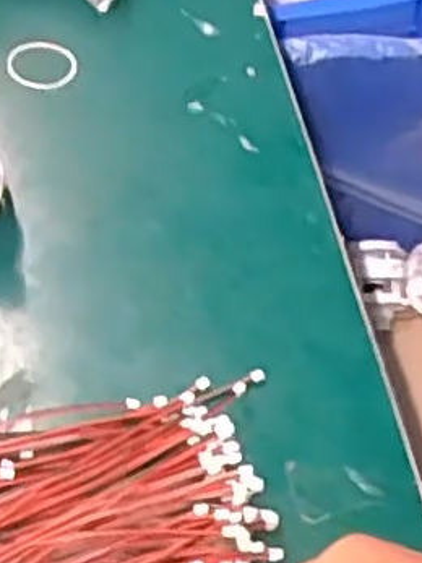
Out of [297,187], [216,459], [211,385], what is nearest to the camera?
[216,459]

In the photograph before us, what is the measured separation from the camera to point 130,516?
0.39m

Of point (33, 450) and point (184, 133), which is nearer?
point (33, 450)

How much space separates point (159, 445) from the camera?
40.0 centimetres

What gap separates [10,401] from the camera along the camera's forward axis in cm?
44.0

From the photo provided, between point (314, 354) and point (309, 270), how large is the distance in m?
0.04

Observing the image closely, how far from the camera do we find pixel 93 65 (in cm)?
55.3

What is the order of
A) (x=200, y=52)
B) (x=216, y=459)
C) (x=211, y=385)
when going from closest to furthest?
1. (x=216, y=459)
2. (x=211, y=385)
3. (x=200, y=52)

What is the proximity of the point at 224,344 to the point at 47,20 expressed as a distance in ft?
0.79

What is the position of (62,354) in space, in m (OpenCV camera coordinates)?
(-0.066, 0.033, 0.458)

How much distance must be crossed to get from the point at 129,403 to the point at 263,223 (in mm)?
114

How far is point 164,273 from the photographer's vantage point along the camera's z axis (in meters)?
0.48

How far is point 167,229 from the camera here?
1.625ft

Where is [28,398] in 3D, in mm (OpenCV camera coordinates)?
(-79, 51, 443)

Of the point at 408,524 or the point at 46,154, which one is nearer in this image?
the point at 408,524

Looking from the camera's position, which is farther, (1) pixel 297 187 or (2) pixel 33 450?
(1) pixel 297 187

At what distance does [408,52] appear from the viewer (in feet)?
2.66

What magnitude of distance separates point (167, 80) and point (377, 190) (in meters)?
0.40

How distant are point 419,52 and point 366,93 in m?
0.05

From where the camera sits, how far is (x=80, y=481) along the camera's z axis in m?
0.39

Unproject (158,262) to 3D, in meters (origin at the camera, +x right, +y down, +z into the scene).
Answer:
(-0.025, -0.009, 0.482)

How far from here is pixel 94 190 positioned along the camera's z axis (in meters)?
0.51

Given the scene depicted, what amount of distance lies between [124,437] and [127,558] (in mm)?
49
